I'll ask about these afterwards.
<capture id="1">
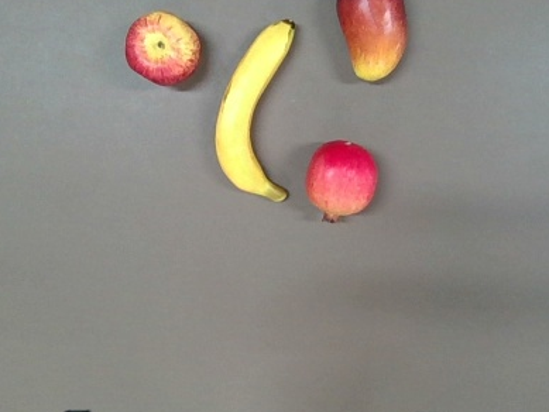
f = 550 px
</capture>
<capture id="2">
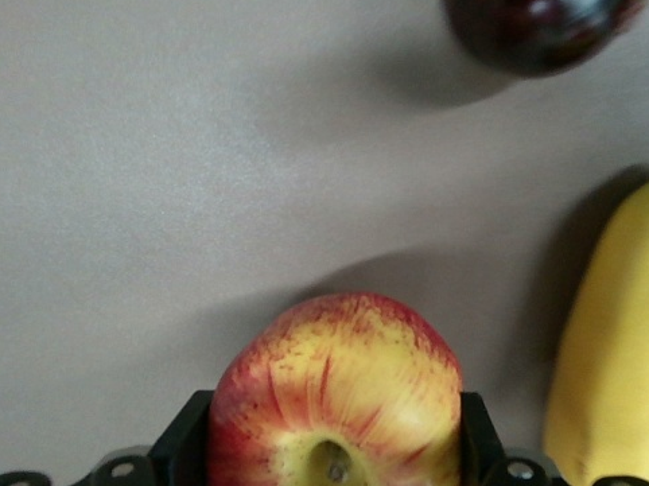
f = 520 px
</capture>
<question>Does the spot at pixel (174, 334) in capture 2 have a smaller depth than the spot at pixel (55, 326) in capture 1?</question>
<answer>yes</answer>
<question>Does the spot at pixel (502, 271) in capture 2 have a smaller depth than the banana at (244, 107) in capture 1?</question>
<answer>yes</answer>
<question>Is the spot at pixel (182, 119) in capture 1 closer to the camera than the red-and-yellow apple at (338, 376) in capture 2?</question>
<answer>no</answer>
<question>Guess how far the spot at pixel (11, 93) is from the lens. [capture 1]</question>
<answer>approximately 24.8 inches</answer>
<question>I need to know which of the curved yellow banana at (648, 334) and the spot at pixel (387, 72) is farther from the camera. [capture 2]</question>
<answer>the spot at pixel (387, 72)</answer>
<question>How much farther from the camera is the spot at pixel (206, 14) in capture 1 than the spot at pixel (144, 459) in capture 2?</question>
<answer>19.1 inches</answer>
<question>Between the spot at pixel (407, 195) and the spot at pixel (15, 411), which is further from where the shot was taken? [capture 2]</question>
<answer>the spot at pixel (15, 411)</answer>
